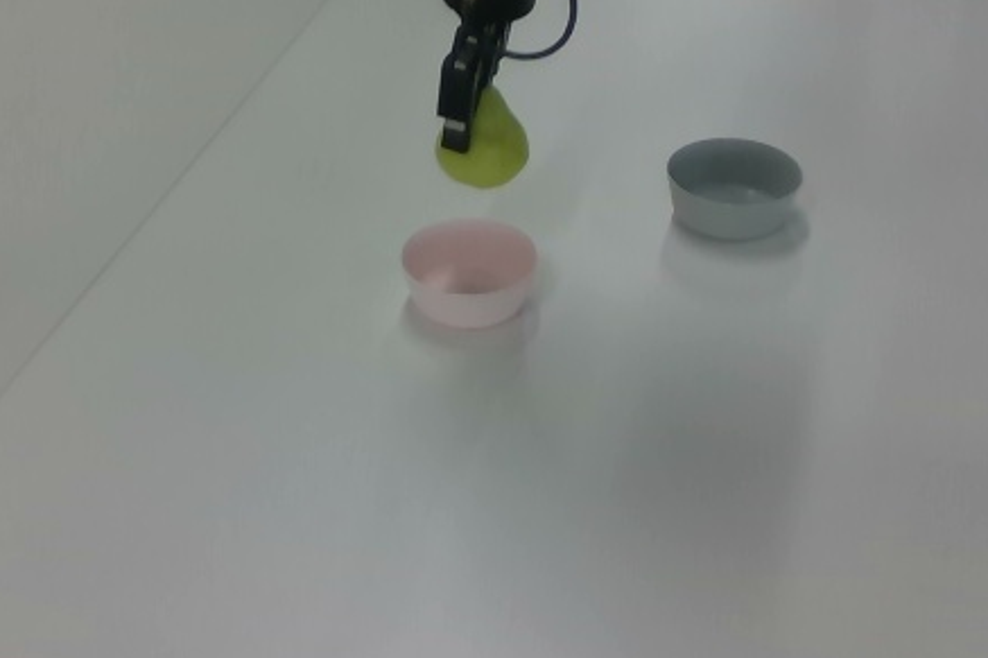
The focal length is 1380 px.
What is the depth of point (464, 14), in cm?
104.5
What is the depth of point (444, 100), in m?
1.068
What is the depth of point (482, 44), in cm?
105.3
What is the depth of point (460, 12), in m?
1.046
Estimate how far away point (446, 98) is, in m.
1.065
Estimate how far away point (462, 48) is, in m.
1.054
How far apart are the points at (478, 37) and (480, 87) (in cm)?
4.8
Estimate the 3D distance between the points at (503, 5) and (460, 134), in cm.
11.9
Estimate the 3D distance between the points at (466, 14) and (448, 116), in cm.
8.2
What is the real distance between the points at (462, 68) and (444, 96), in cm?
3.1
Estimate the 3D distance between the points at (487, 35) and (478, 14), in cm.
2.1
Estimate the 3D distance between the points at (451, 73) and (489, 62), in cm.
4.8
